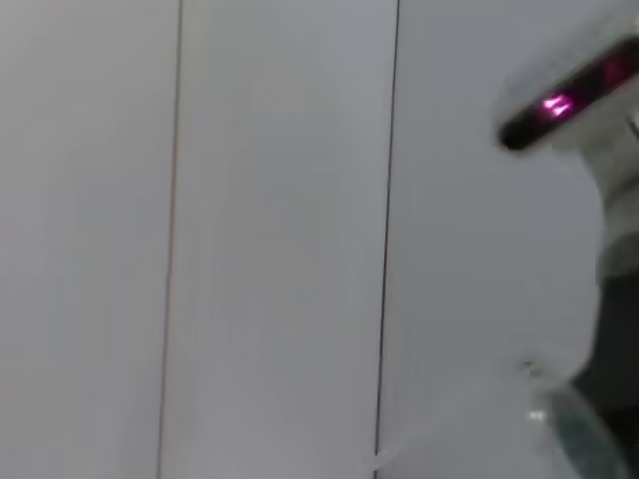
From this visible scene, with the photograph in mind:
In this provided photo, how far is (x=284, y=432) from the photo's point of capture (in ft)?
2.68

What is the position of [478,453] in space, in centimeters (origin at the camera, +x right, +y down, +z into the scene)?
(18.3, 24.7, 94.9)

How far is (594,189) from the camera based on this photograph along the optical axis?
90.0cm

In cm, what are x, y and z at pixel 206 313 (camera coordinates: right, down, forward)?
(-9.5, 6.2, 69.4)

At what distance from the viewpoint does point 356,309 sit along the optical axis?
940 millimetres

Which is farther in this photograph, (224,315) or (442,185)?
(442,185)

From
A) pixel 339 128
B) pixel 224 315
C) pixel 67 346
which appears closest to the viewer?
pixel 67 346

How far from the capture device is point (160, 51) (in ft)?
2.04

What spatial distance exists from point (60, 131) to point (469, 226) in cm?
53.9

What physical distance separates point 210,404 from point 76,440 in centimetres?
15.5

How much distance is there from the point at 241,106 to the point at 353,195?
232 mm

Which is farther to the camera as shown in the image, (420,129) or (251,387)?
(420,129)

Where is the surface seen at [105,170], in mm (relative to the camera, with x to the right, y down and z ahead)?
(-148, -48, 580)

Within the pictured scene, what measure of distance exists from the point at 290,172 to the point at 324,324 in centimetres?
17.8

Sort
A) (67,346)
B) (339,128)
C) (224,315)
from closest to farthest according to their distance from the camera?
(67,346)
(224,315)
(339,128)

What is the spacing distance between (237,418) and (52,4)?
388mm

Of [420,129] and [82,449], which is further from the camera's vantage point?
[420,129]

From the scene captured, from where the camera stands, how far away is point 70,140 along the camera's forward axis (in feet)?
1.80

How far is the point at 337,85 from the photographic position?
866 millimetres

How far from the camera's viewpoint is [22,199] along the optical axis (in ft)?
1.70

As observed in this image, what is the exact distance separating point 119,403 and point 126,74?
238 mm

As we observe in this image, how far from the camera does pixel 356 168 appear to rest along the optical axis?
0.92m

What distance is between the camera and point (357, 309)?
3.097ft
